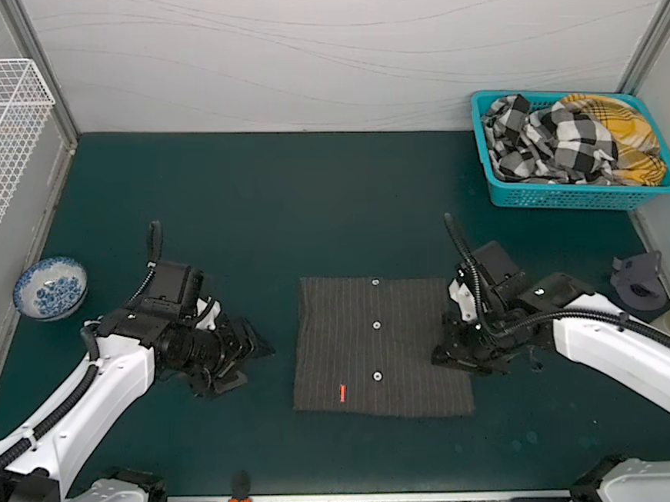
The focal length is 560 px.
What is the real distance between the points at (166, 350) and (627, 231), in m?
0.904
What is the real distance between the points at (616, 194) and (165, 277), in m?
0.828
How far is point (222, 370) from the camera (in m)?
0.743
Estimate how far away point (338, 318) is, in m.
0.929
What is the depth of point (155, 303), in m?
0.684
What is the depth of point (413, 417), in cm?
84.2
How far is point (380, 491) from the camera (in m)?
0.787
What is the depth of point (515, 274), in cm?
68.9
